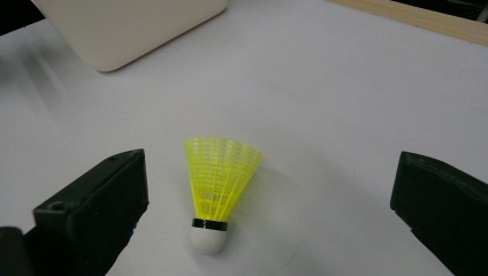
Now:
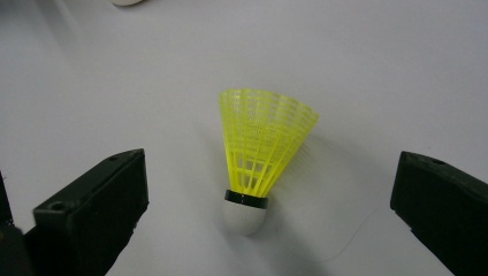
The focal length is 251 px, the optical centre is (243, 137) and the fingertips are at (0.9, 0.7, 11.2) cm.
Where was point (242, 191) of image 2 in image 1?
[204, 217]
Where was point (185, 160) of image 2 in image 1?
[159, 198]
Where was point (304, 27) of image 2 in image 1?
[252, 82]
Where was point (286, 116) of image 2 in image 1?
[233, 155]
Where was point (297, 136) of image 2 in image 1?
[244, 170]
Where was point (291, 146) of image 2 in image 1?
[241, 178]
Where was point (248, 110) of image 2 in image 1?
[204, 153]
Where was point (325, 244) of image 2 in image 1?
[276, 256]
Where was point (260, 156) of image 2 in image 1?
[216, 189]
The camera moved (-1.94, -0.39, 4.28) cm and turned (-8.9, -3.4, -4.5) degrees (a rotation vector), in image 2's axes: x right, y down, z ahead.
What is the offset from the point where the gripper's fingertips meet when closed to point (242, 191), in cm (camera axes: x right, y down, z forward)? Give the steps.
Same point in image 1: (204, 217)
Lens distortion: small
Without the rotation = (204, 217) rotated by (8.9, 3.4, 4.5) degrees = (216, 173)
Parallax in x = 216 - 242 = -26 px
Pixels from centre = 216 - 243 = -27 px
Depth = (focal length × move right - pixels from centre × move ahead) / parallax = (251 × (-1.94) - (-27) × 4.28) / (-26) = (-486.94 - (-115.56)) / (-26) = -371.38 / (-26) = 14.3 cm
Right of the camera = (x - centre x) × depth / focal length = (242 - 243) × 14.3 / 251 = -0.1 cm
Down from the camera = (y - centre y) × depth / focal length = (191 - 137) × 14.3 / 251 = 3.1 cm
From the fingertips = (right, down, depth) - fingertips = (-0.1, 3.1, 14.3) - (0.9, 0.7, 11.2) = (-1.0, 2.4, 3.1) cm
Between the fingers? no
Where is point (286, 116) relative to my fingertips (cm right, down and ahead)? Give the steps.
Same point in image 1: (233, 155)
Lens distortion: small
Without the rotation = (233, 155) rotated by (8.9, 3.4, 4.5) degrees = (248, 116)
Parallax in x = 248 - 286 = -38 px
Pixels from centre = 248 - 243 = 5 px
Depth = (focal length × move right - pixels from centre × move ahead) / parallax = (251 × (-1.94) - 5 × 4.28) / (-38) = (-486.94 - 21.4) / (-38) = -508.34 / (-38) = 13.4 cm
Right of the camera = (x - centre x) × depth / focal length = (286 - 243) × 13.4 / 251 = 2.3 cm
Down from the camera = (y - centre y) × depth / focal length = (116 - 137) × 13.4 / 251 = -1.1 cm
From the fingertips = (right, down, depth) - fingertips = (2.3, -1.1, 13.4) - (0.9, 0.7, 11.2) = (1.4, -1.8, 2.2) cm
Between the fingers? no
